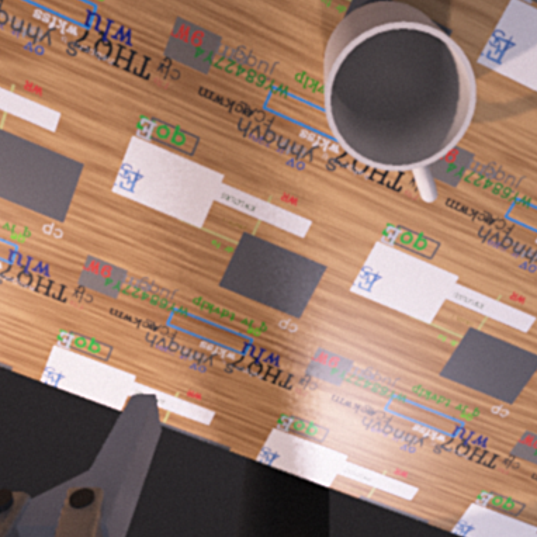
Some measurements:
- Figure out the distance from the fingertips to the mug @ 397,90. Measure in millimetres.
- That's about 324 millimetres.
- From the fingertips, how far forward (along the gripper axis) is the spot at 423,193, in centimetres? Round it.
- 25 centimetres more.
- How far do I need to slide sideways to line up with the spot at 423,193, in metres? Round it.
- 0.04 metres right to line up with the spot at 423,193.
